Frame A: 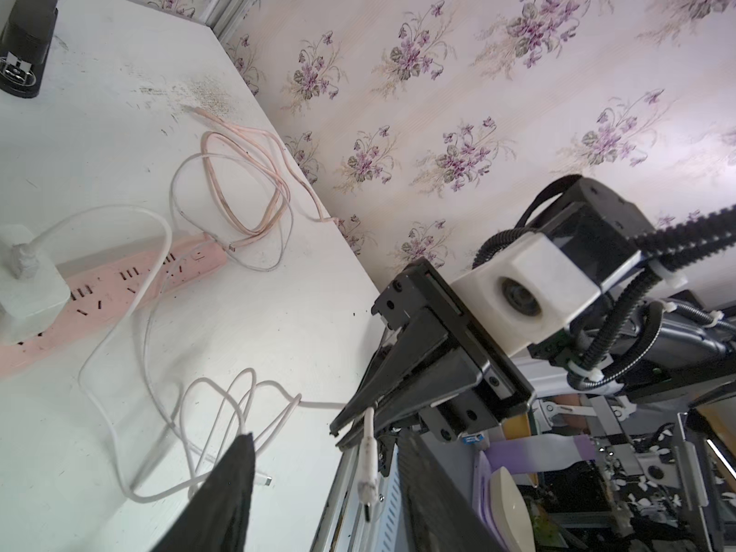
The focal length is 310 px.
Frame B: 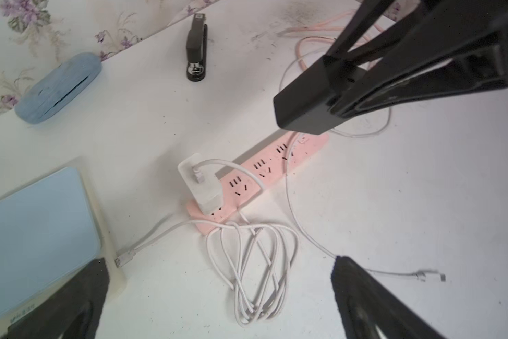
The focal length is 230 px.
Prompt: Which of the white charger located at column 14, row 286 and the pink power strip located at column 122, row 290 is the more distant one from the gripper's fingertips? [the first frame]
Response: the pink power strip

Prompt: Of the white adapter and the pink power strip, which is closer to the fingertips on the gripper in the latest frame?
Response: the white adapter

